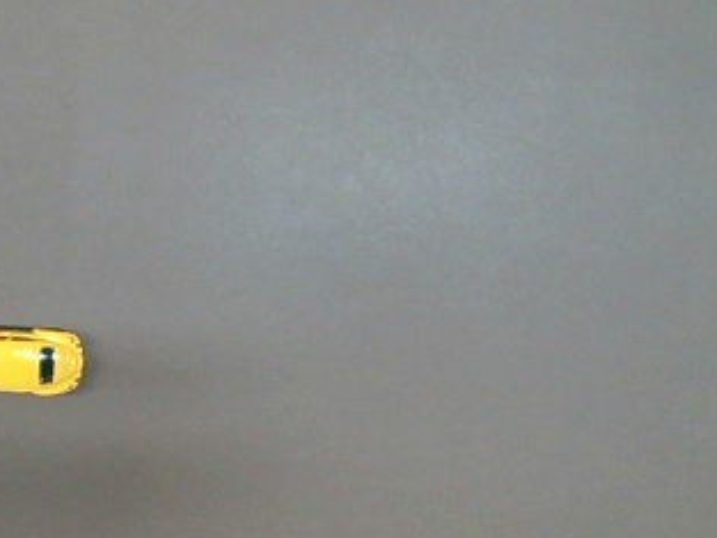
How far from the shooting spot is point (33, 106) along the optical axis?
0.61 m

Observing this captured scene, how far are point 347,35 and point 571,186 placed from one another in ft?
0.63

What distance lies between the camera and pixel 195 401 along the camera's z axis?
627 millimetres

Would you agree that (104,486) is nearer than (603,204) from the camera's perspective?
Yes

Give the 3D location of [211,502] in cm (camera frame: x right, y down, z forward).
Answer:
(-10.6, 16.9, 63.1)

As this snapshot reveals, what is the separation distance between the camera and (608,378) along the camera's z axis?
666 millimetres

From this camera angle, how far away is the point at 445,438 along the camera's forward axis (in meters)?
0.65

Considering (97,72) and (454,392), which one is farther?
(454,392)

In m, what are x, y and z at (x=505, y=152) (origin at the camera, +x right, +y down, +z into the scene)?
(0.102, -0.083, 0.651)

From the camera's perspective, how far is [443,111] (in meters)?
0.64

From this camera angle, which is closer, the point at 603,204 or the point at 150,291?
the point at 150,291

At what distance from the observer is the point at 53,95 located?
23.91 inches

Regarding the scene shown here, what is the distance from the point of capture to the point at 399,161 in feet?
2.10

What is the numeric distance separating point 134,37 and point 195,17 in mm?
46

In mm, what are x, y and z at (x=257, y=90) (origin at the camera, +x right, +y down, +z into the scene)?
(-72, -127, 626)

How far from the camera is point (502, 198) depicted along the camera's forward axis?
2.138ft

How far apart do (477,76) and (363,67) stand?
81 mm

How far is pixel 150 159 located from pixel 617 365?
1.199ft

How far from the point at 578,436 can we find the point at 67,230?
395 millimetres

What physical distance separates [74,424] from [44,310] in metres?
0.09

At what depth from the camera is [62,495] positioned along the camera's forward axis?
24.28 inches
